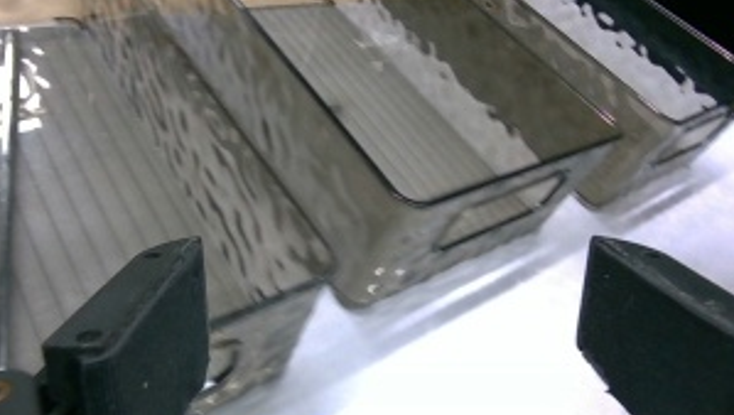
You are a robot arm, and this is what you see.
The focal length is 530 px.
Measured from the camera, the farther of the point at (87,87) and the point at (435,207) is the point at (87,87).
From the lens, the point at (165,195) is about 10.0 inches away.
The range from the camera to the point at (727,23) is 31.2 inches.
